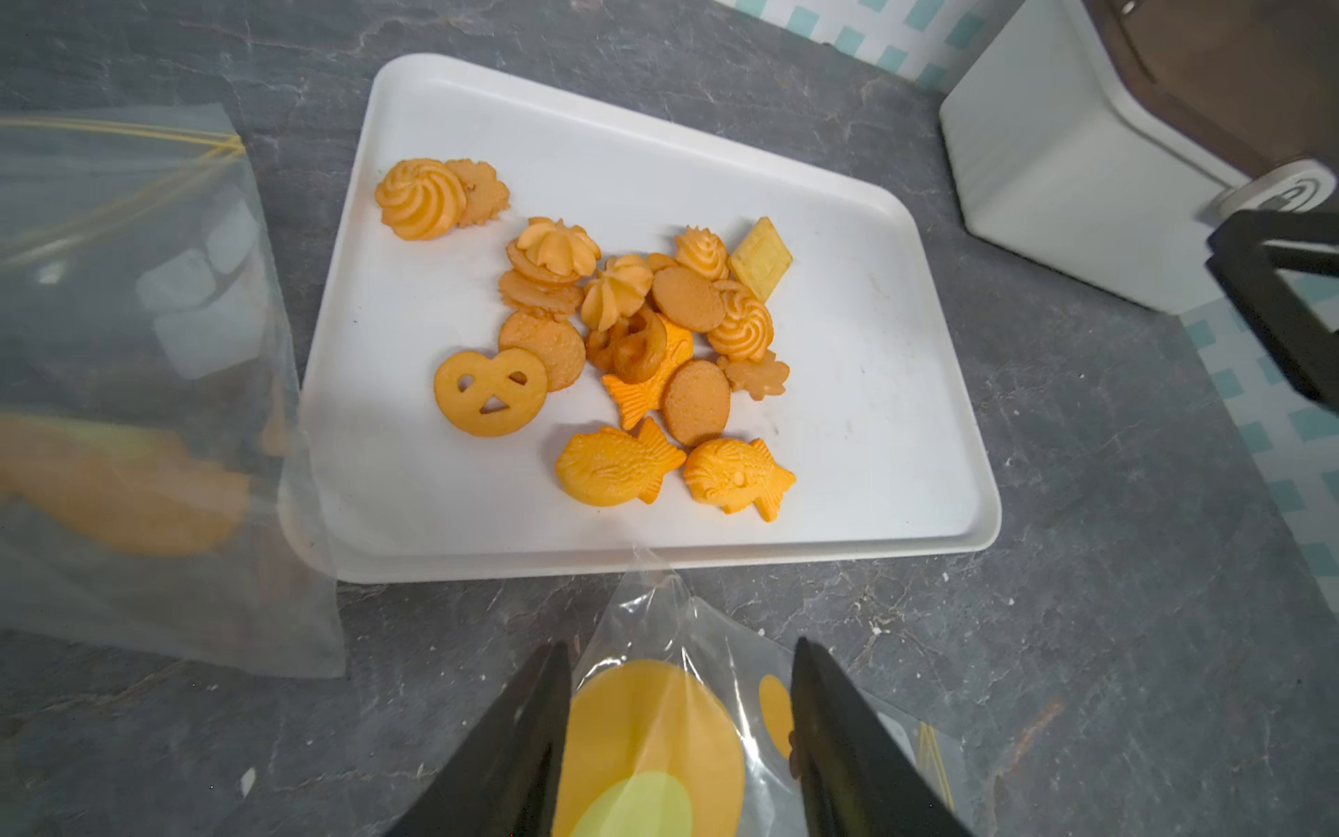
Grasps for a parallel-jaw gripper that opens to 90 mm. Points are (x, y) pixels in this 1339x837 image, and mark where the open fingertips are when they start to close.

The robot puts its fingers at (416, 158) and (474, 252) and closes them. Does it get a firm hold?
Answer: Yes

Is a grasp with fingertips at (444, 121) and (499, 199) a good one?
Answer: No

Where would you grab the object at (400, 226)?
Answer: [[389, 146], [478, 269]]

